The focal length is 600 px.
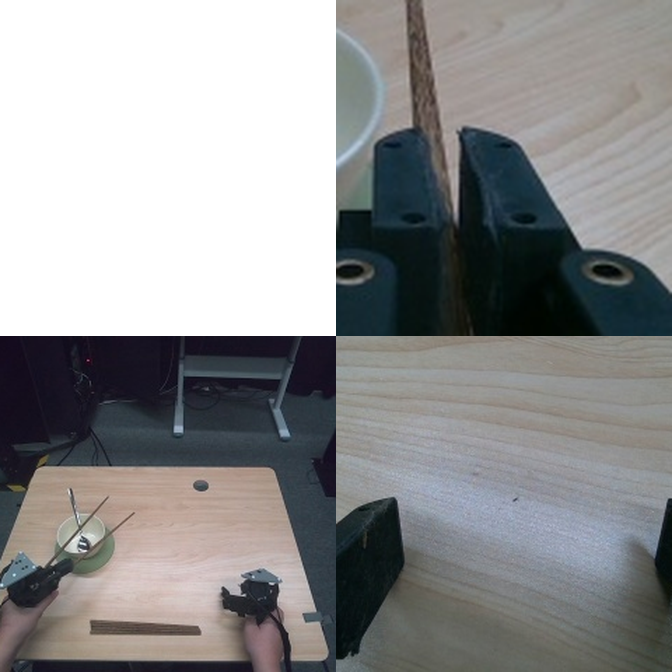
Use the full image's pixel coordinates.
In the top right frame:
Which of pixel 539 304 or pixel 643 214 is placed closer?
pixel 539 304

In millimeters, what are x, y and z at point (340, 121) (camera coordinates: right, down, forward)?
(-61, -17, 212)

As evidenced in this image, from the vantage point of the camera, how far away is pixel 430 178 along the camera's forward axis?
92 mm

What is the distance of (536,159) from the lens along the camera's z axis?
0.966 feet

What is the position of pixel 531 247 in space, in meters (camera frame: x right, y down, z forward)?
(0.003, 0.010, 0.080)

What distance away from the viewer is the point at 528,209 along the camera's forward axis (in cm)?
8.4

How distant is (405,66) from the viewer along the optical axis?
0.34m

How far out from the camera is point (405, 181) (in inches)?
3.52

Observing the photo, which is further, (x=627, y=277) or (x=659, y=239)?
(x=659, y=239)

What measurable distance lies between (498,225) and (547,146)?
22.7 cm

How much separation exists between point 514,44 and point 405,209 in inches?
12.24

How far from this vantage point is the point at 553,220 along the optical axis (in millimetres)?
82

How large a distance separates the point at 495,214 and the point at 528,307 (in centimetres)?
1.3

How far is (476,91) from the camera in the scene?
1.086ft

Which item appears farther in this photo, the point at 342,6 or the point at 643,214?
the point at 342,6

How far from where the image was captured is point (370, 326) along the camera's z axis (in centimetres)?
6.2

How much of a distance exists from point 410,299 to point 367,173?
17.8 cm

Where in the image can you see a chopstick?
(424, 94)
